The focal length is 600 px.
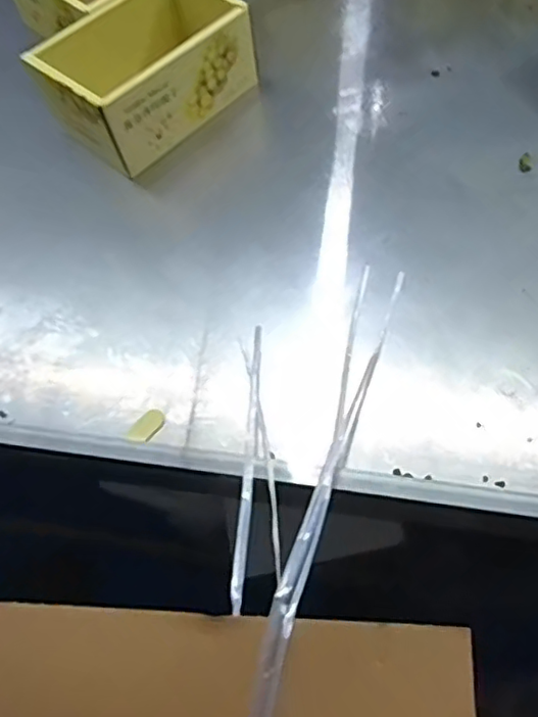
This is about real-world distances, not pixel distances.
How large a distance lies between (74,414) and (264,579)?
9.46 inches

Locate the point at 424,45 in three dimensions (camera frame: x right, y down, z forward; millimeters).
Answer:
(218, -440, 804)

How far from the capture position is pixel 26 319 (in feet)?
2.136

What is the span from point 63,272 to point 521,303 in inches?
19.39

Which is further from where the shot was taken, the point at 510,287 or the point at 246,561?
the point at 510,287

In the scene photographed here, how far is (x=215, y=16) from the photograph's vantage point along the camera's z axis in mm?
721

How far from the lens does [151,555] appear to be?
3.871 feet

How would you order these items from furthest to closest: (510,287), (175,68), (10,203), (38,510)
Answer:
(38,510) > (10,203) > (175,68) > (510,287)

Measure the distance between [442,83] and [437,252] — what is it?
27.5 centimetres

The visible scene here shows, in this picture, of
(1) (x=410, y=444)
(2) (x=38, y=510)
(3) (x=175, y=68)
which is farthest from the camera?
(2) (x=38, y=510)

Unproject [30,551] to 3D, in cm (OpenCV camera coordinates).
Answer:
(-42.8, 34.4, 115.6)

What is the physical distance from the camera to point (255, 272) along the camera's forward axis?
2.130ft

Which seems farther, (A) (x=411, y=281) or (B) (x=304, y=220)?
(B) (x=304, y=220)

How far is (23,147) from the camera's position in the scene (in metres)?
0.867

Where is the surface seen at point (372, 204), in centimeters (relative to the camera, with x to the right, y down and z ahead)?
(11.7, -17.4, 66.4)

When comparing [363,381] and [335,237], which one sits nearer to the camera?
[363,381]

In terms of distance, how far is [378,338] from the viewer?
58.5 cm

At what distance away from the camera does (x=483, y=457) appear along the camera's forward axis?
1.707 feet

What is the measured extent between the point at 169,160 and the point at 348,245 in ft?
0.839

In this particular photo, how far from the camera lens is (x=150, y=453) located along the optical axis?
20.82 inches

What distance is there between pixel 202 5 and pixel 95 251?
0.338m

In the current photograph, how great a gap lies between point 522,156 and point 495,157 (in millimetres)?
30

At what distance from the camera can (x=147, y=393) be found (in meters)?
0.586
